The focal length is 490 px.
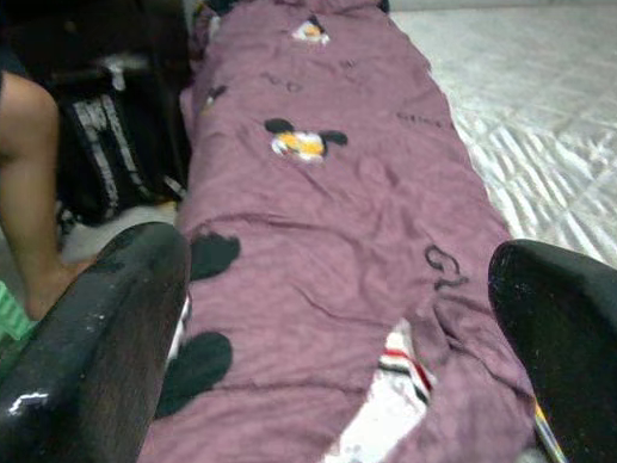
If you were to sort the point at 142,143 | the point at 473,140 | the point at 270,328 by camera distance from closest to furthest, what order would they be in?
the point at 270,328
the point at 473,140
the point at 142,143

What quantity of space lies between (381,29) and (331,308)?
83.7 centimetres

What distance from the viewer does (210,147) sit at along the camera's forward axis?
2.616 feet

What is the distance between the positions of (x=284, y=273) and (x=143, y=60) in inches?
29.62

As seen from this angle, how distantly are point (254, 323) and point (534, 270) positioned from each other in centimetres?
42.7

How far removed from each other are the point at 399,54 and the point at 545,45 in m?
0.39

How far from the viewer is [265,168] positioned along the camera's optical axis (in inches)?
28.28

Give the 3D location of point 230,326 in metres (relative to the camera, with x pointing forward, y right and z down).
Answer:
(0.494, -0.078, 0.096)

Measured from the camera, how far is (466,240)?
0.56 meters

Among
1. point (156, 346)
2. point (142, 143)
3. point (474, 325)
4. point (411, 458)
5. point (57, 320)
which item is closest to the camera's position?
point (57, 320)

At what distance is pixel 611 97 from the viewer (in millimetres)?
916

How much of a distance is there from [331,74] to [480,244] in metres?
0.54

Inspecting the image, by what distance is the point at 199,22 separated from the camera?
1264 mm

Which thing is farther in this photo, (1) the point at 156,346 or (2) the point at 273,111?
(2) the point at 273,111

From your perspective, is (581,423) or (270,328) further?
(270,328)

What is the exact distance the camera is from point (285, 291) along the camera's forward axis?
534 mm

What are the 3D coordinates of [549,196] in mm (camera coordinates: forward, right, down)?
(681, 340, -50)

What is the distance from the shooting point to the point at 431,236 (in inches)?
22.49

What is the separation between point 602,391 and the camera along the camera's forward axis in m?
0.07

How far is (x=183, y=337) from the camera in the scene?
0.50 meters

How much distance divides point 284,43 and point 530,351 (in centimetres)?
105.5

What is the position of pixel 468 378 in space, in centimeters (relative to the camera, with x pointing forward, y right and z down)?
(37.7, 12.4, 11.4)

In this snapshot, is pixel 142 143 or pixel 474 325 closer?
pixel 474 325
